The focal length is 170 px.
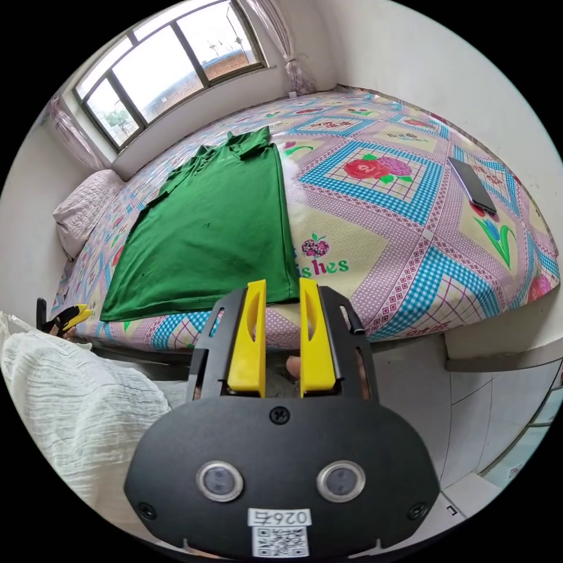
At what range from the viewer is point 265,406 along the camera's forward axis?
0.154 ft

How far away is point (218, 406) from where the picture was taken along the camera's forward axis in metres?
0.046

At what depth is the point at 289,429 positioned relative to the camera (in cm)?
4.0

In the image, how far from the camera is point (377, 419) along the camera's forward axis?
0.129 feet

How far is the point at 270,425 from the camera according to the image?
4.2 cm

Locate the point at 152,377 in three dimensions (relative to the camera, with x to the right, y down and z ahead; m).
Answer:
(-0.357, 0.257, 0.343)

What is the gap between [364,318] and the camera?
21.4cm

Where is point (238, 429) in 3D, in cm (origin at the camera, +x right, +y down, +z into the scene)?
(-1.4, 4.6, 4.0)

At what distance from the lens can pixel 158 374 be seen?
37.8 cm

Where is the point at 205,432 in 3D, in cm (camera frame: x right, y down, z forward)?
(-2.4, 4.7, 3.8)

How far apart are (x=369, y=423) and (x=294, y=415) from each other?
2.5cm

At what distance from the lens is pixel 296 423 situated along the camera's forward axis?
1.65 inches

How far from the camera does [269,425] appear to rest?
4.2 centimetres
